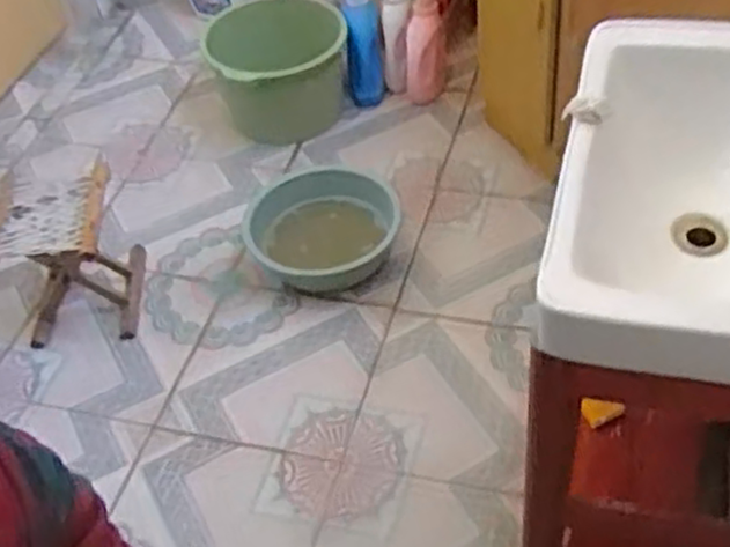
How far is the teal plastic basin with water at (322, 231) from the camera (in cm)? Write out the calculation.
Opposite edges: (243, 228), (400, 228)
True span ~ 35.7 cm
Span in pixels = 400 - 243 = 157 px
Focal length ~ 830 px
Distance from the camera = focal length * true span / span in pixels = 830 * 35.7 / 157 = 188.7 cm
